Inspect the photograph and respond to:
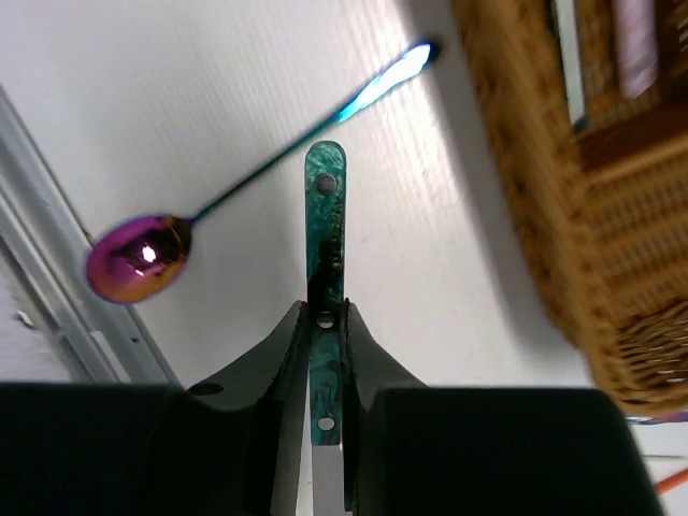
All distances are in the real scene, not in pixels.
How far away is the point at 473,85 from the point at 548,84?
5.4cm

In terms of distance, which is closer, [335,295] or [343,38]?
[335,295]

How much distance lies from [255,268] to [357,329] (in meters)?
0.133

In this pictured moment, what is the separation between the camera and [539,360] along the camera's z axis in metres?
0.260

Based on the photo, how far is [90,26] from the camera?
19.5 cm

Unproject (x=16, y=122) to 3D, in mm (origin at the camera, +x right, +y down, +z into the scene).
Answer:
(-162, -71, 206)

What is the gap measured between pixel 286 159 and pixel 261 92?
3.4 cm

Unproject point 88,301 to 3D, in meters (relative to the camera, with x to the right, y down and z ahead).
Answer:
(-0.145, 0.021, 0.237)

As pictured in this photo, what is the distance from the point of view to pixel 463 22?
18.7cm

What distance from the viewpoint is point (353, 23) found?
20.0cm

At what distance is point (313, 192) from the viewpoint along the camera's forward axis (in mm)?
123

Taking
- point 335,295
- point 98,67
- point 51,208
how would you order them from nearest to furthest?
point 335,295 < point 98,67 < point 51,208

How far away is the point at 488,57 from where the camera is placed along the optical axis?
0.173 meters

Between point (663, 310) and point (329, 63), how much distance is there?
23.1cm

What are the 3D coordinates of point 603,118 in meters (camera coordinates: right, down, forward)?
(0.131, -0.074, 0.211)

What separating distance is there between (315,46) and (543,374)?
232 mm

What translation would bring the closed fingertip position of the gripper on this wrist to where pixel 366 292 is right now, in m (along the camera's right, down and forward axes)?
(0.019, 0.000, 0.091)

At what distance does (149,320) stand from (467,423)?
24.1cm

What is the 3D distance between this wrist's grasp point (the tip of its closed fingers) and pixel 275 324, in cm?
10.2

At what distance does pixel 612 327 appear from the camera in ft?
0.619

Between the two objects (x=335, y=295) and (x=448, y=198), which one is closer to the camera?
(x=335, y=295)

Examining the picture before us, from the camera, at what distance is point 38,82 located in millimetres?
201

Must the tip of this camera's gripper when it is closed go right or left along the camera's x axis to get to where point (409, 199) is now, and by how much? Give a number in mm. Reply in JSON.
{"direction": "right", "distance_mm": 41}

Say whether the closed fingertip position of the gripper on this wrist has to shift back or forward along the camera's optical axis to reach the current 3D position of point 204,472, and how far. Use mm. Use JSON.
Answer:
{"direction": "back", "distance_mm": 109}

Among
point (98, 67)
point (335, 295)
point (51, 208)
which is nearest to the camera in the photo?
point (335, 295)

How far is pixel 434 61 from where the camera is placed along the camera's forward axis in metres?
0.207
